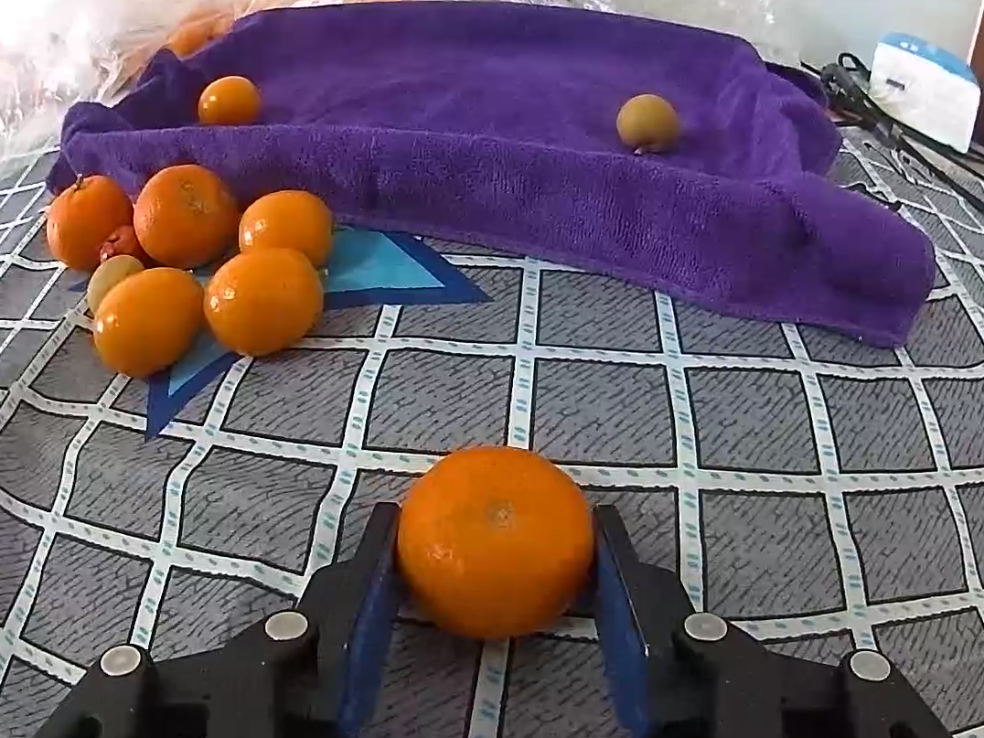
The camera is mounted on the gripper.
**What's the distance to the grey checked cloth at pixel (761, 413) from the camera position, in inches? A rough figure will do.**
6 in

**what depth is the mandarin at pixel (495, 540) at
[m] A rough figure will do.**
0.10 m

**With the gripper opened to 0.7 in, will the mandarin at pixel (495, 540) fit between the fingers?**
No

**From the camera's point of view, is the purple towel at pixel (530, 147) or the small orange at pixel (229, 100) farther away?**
The small orange

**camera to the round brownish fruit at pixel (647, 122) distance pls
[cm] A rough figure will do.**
22 cm

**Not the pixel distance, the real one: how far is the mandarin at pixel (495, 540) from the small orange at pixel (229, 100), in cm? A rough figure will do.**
26 cm

